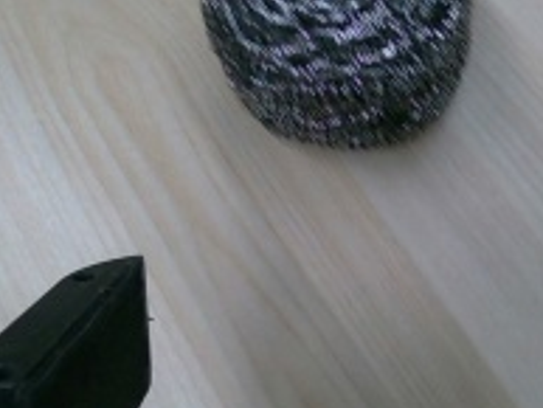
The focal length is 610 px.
[request] Please report the distance between the lens and pixel 437,201. Report lengths in millimetres. Number only.
[reply] 149
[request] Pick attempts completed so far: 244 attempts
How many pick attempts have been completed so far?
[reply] So far, 244 attempts have been completed.
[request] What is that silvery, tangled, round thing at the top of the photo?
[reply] It looks like a steel wool scourer for scrubbing.
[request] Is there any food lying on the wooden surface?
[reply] No, none in view.
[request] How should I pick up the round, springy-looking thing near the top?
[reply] Squeeze its sides gently.
